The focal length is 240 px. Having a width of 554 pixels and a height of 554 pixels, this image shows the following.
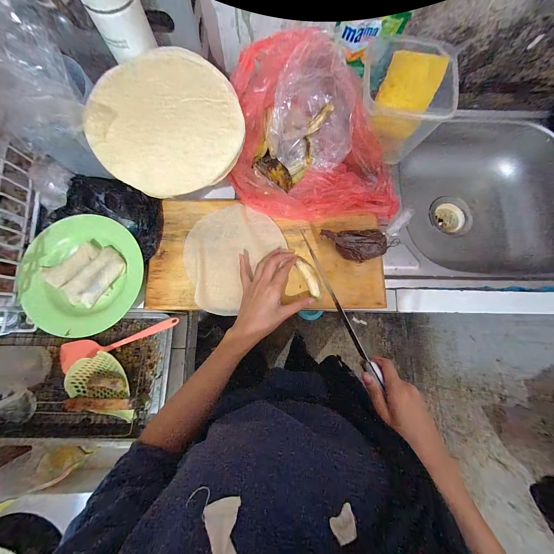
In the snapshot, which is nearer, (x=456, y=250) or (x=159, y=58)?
(x=159, y=58)

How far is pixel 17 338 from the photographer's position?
1.967 feet

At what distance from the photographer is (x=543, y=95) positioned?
0.52 meters

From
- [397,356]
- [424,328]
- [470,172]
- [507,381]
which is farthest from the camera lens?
[397,356]

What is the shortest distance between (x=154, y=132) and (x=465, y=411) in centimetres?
125.8

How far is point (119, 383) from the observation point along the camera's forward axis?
21.73 inches

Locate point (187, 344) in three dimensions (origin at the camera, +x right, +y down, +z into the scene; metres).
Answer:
(-0.238, 0.180, 0.626)

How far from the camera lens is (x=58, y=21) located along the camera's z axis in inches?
11.80

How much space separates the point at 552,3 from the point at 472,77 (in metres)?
0.12

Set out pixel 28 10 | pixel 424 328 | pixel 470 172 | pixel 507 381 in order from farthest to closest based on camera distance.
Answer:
1. pixel 424 328
2. pixel 507 381
3. pixel 470 172
4. pixel 28 10

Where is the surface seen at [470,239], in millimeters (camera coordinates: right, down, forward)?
(522, -102, 636)

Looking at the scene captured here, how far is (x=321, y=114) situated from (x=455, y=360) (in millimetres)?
1032

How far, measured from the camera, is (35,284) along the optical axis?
38.8 centimetres

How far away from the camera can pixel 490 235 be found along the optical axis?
1.993ft

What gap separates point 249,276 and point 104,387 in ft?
1.61

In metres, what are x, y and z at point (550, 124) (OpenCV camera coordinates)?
(0.619, -0.345, 0.534)

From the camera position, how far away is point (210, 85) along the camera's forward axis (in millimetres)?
320

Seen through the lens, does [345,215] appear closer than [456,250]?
Yes

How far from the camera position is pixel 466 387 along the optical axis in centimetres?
88.6

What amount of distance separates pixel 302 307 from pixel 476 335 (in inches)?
32.93

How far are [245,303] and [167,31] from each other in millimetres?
419

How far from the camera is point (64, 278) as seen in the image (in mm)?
391

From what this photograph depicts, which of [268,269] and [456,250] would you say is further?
[456,250]
